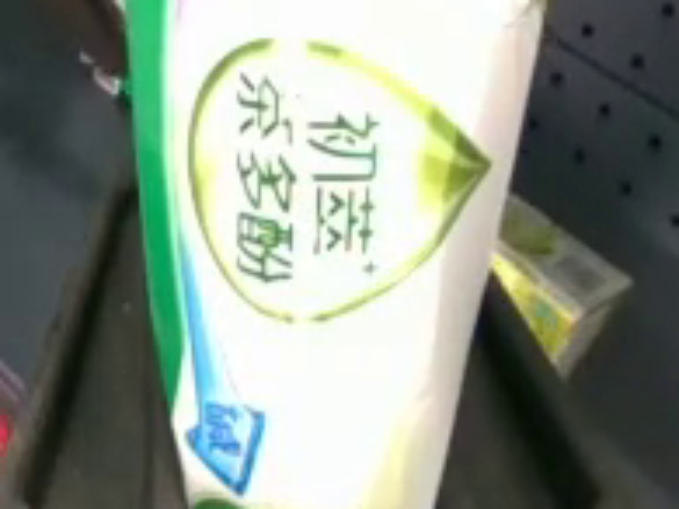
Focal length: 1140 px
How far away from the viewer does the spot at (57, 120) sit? 17.2 inches
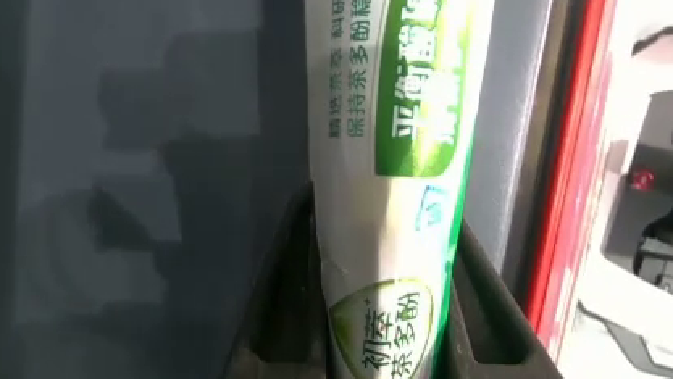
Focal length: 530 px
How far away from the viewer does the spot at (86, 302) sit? 6.3 inches
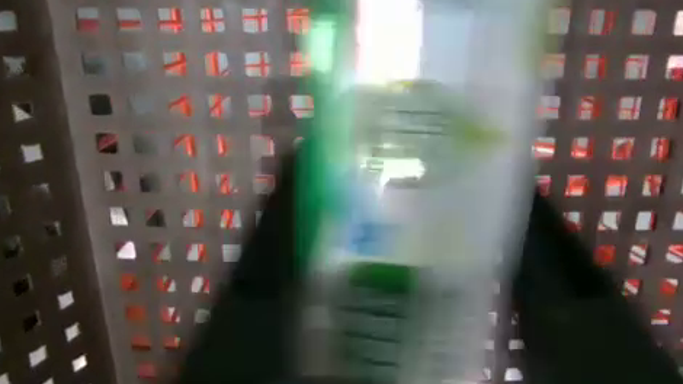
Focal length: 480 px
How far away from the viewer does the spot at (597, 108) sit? 4.9 inches
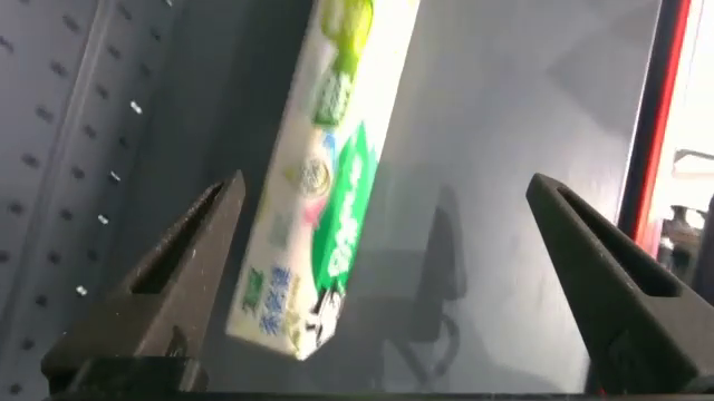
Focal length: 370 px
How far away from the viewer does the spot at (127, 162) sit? 9.0 inches
